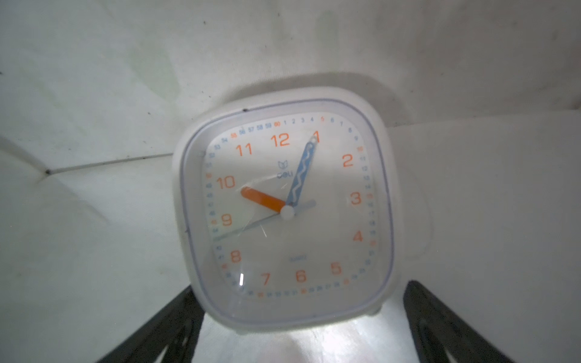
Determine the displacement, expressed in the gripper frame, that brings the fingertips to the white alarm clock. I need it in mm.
7 to the left, 45 up, 21 forward
